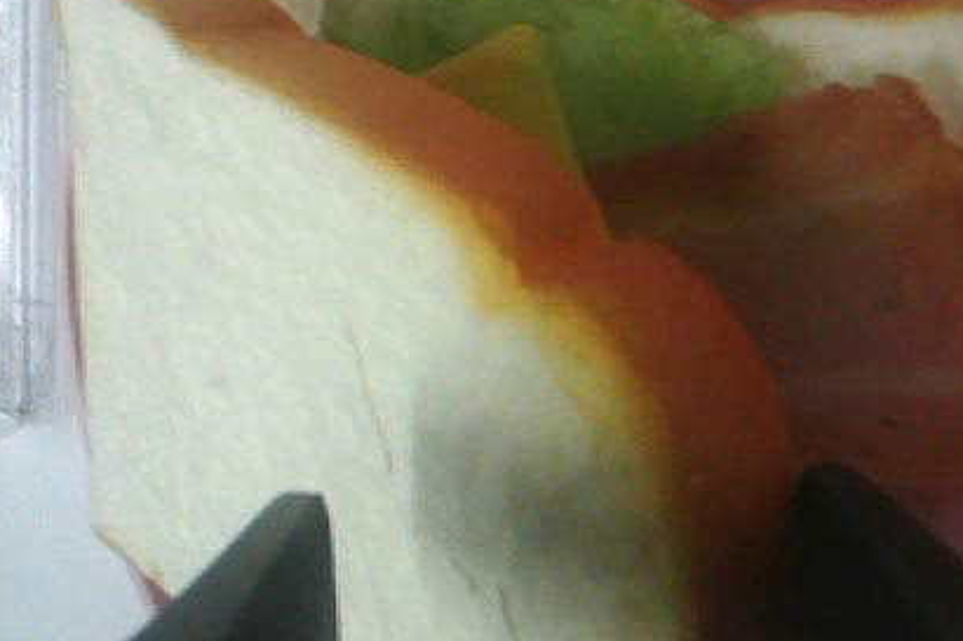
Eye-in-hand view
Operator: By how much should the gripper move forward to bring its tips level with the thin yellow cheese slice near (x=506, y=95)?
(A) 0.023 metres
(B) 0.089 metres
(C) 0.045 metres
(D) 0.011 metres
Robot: C
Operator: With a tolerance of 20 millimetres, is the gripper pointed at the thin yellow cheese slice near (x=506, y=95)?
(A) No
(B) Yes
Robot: A
